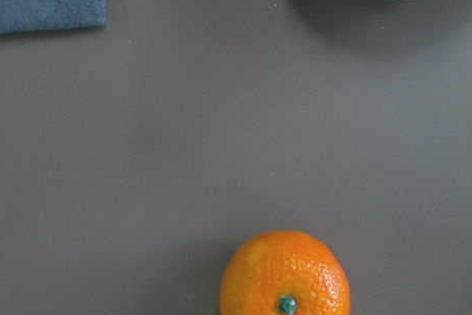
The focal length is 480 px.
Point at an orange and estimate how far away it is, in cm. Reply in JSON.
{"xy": [285, 293], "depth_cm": 23.7}
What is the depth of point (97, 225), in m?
0.302
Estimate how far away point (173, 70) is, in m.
0.321
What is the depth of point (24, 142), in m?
0.314
